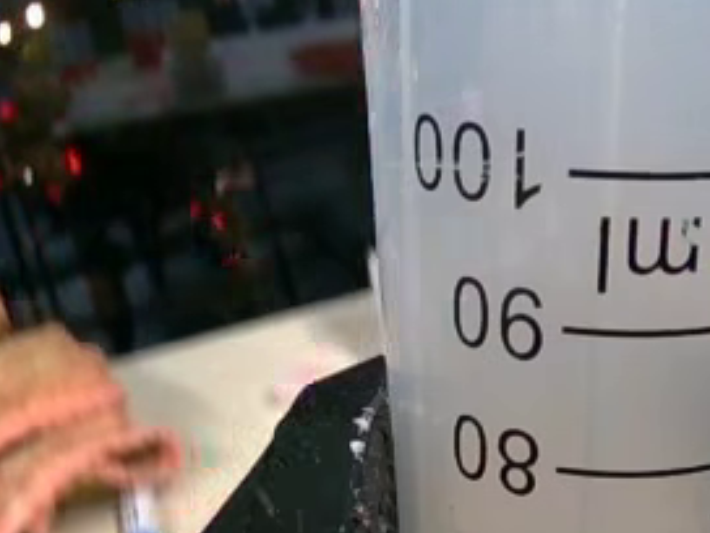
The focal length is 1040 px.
### Taking depth into account, what's the distance between the spot at 405,181 and the spot at 499,275, in cm? A rough figure will do. Number only.
1

### is the camera less than 70 centimetres away from the spot at 3,466
Return a boolean.
True

### What depth does the camera see the spot at 669,377 at, in cm? A rough figure will do. Number only.
7

### How far is the spot at 617,471 from where the picture was taken, in cm? A rough figure will do. Number only.
7

### Quick one: depth of the spot at 442,335, in cm? A rough figure will do. Number only.
7

### What's the camera's distance to the spot at 405,181, in cm? A rough figure will do. Number only.
7

### Find the distance between the spot at 385,129 and the camera. Answer in cm. A rough figure will do. Number only.
7

### From where this photo was taken, how far away is the spot at 499,275, in cm? A rough figure will do. Number only.
7

